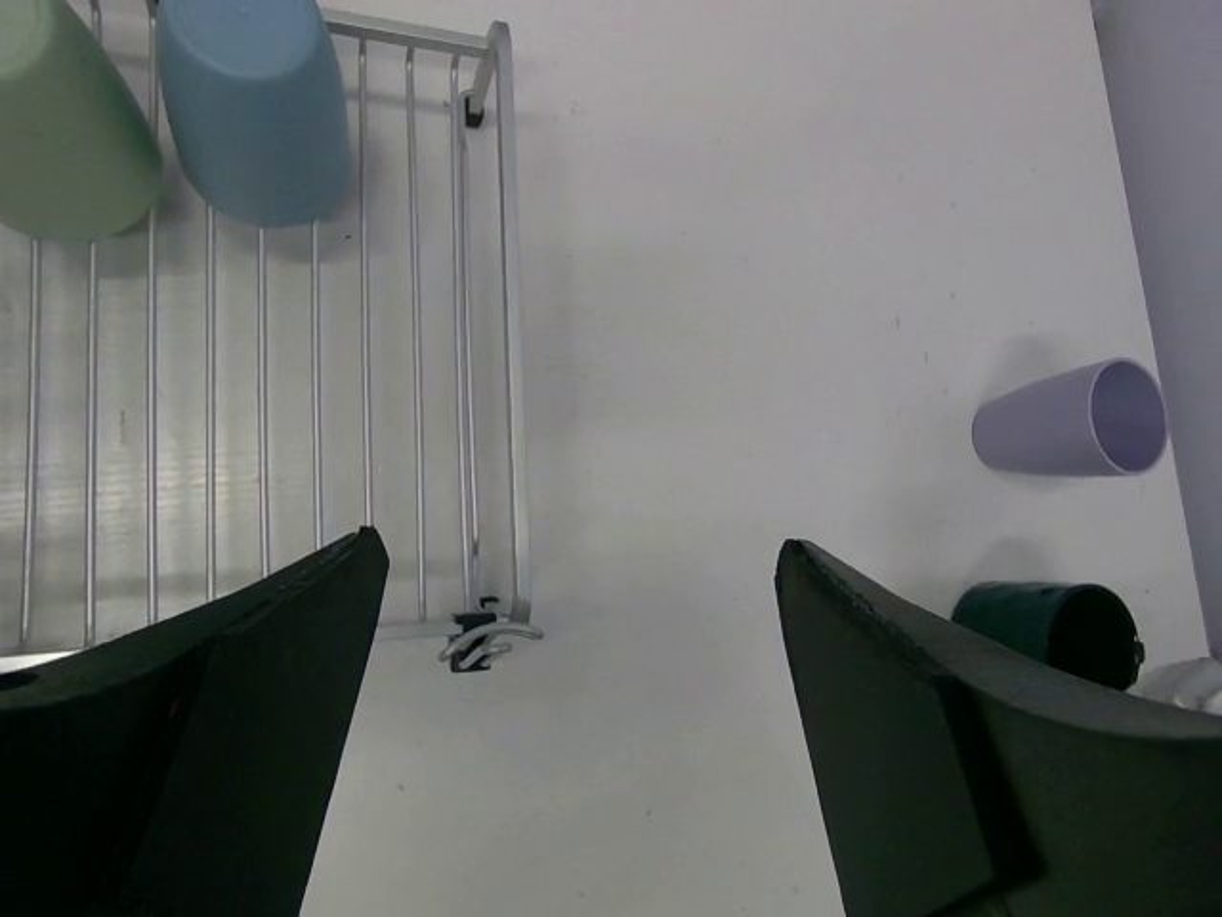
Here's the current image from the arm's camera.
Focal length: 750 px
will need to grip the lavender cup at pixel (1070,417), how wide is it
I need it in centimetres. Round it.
7 cm
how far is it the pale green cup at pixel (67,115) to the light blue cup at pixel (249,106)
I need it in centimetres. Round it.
6 cm
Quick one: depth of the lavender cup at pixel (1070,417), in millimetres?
483 mm
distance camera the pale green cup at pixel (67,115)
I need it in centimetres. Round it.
27 cm
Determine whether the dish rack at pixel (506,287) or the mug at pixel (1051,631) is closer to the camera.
the dish rack
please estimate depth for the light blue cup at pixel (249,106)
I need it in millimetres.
275 mm
